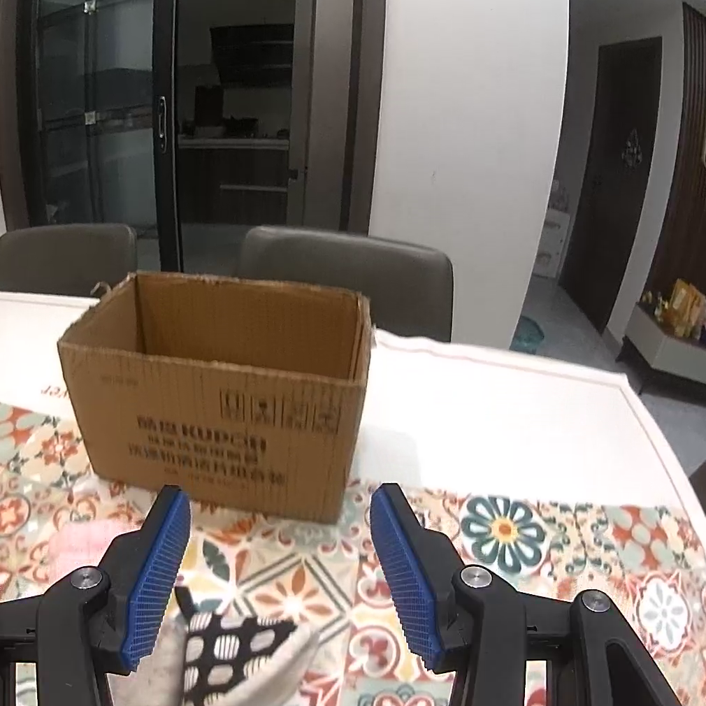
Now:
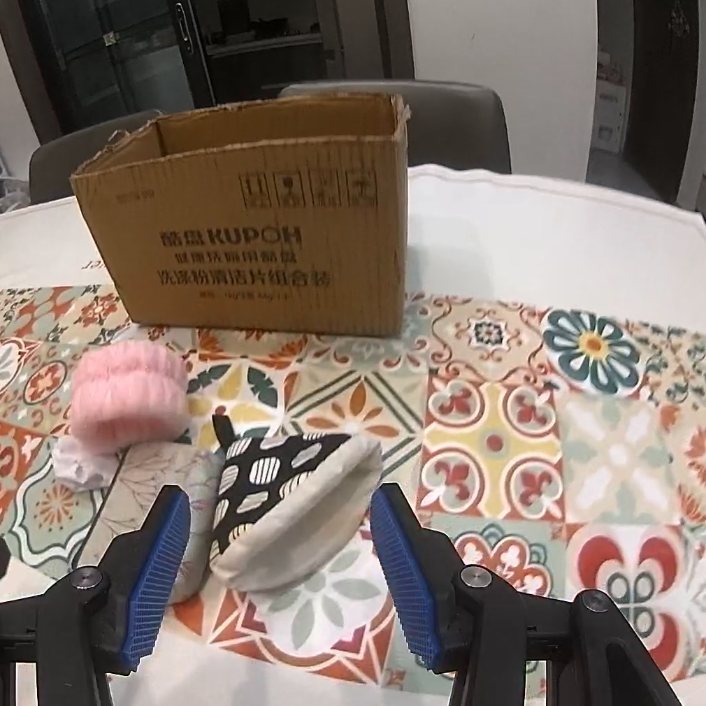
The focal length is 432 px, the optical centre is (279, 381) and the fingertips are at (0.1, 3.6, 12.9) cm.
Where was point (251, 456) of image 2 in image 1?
[213, 632]
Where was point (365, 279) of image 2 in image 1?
[315, 484]
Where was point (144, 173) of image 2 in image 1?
[131, 365]
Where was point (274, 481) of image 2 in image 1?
[236, 658]
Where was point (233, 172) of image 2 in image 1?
[215, 387]
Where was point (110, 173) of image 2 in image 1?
[99, 354]
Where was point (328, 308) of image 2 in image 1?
[279, 499]
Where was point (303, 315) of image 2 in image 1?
[255, 500]
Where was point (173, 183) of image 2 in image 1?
[157, 381]
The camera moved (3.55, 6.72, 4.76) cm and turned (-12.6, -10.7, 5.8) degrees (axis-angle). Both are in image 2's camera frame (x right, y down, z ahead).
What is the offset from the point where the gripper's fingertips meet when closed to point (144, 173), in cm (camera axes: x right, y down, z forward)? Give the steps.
Same point in image 1: (131, 365)
Lens distortion: too large to triangulate
Estimated depth: about 24.7 cm
Right of the camera: about -8.8 cm
Down from the camera: about -13.4 cm
Offset = (right, down, depth) - fingertips = (-8.8, -13.4, 24.7) - (0.1, 3.6, 12.9) = (-8.9, -17.0, 11.8) cm
Between the fingers? no
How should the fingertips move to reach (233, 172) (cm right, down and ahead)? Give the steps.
Same point in image 1: (215, 387)
Lens distortion: too large to triangulate
Estimated depth: about 23.4 cm
Right of the camera: about -2.7 cm
Down from the camera: about -12.4 cm
Offset = (right, down, depth) - fingertips = (-2.7, -12.4, 23.4) - (0.1, 3.6, 12.9) = (-2.8, -16.0, 10.5) cm
Between the fingers? no
